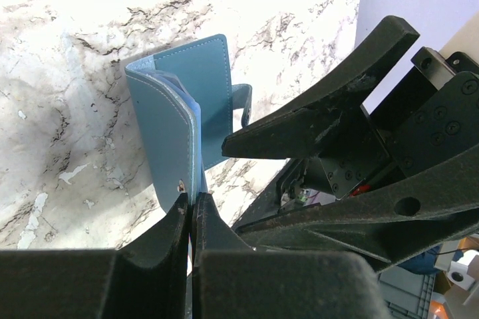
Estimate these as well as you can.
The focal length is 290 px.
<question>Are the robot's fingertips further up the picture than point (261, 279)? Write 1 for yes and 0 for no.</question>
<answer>1.</answer>
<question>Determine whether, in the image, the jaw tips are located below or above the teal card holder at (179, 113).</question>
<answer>Below.</answer>
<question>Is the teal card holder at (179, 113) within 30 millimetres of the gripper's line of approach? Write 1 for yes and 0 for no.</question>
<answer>0</answer>
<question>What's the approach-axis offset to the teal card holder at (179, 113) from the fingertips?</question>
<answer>Approx. 17 millimetres.</answer>
